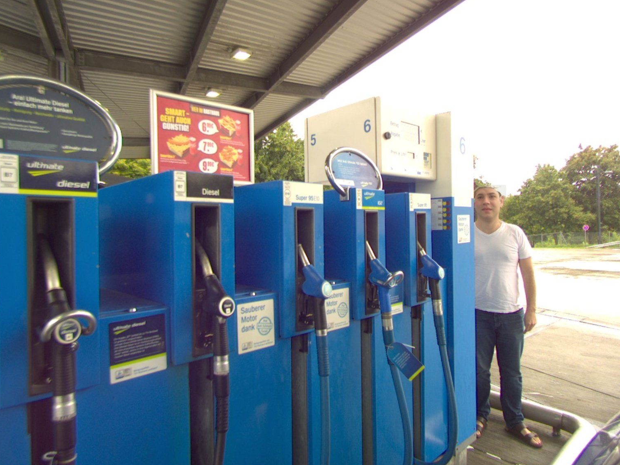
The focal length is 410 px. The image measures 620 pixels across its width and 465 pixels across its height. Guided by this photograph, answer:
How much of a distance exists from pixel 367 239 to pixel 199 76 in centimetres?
124

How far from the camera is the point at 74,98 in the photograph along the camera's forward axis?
1018 millimetres

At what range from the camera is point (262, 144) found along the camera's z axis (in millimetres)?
1580

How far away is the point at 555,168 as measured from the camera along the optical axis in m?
55.1

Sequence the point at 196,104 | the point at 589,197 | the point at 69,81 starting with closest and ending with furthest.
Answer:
1. the point at 69,81
2. the point at 196,104
3. the point at 589,197

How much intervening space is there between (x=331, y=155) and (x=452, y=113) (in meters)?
0.78

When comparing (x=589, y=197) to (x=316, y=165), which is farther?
(x=589, y=197)

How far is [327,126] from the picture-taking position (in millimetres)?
2212

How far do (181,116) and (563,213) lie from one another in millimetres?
57996

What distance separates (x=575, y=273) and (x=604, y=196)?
4351 centimetres

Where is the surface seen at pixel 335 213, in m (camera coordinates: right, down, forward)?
(0.11, -0.08, 1.71)

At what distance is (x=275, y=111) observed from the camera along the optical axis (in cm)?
159

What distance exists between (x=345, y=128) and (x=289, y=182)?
1.77ft

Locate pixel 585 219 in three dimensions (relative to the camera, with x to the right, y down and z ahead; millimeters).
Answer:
(31663, -1518, 49011)

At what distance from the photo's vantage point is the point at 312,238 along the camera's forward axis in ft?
6.56

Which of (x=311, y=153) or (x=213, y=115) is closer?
(x=213, y=115)

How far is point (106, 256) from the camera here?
7.11ft

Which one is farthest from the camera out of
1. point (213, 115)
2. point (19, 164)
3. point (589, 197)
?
point (589, 197)

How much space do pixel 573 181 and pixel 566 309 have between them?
5150 cm

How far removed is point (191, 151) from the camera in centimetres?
140

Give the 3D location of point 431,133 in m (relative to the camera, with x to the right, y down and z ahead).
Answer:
(0.62, -0.49, 2.12)

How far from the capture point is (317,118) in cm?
225

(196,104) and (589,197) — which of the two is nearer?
(196,104)
